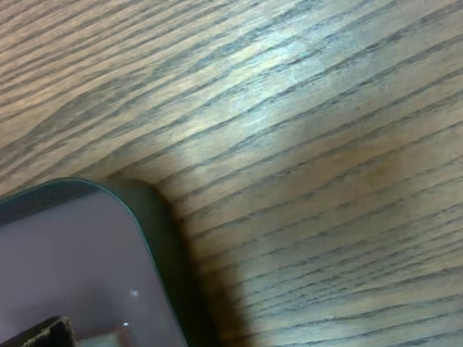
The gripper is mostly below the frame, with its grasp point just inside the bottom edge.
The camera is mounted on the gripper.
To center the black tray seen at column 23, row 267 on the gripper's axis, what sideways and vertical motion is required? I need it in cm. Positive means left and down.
[11.5, 4.0]
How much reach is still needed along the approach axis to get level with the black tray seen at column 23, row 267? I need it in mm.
84
